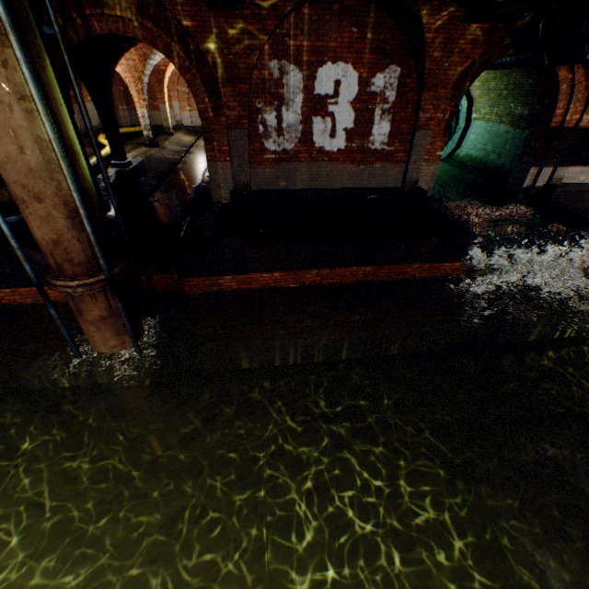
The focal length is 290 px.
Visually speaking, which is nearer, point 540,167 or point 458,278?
point 458,278

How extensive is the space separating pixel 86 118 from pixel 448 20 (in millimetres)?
7140

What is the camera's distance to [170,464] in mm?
7793

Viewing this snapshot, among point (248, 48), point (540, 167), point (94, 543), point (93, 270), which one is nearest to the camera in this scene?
point (93, 270)

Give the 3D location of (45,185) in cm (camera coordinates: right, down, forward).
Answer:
(-336, -147, 398)

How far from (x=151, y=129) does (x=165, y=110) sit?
16.2ft

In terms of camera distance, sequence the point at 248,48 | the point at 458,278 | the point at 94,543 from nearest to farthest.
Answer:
the point at 248,48, the point at 94,543, the point at 458,278

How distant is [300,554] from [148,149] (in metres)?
18.3

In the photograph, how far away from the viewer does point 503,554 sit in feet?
21.3

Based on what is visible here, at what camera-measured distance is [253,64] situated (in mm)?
6508

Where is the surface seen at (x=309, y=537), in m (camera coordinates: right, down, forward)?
(0.35, 5.59, 6.79)

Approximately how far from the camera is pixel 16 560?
626cm

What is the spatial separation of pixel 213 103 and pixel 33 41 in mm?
4122

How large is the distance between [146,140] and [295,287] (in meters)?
14.1

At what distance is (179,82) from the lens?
22.4m

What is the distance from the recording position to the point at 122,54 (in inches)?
429

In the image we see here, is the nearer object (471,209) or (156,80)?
(471,209)

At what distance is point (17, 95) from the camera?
346 centimetres

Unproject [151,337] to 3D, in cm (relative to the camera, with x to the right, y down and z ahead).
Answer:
(-408, 122, 841)

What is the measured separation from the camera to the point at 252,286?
7703 mm

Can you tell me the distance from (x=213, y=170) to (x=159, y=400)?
604 centimetres

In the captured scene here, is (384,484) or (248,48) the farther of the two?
(384,484)

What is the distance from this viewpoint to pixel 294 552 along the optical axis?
6496mm
